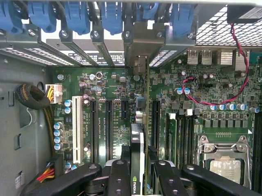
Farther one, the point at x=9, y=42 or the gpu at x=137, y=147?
the gpu at x=137, y=147
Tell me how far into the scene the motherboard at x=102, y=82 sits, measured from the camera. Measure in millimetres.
214 millimetres
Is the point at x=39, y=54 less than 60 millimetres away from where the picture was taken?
nope
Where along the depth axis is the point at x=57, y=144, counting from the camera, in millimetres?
207 millimetres
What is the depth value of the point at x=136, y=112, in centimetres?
15.7 centimetres
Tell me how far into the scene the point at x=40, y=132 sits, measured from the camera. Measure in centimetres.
19.5 centimetres
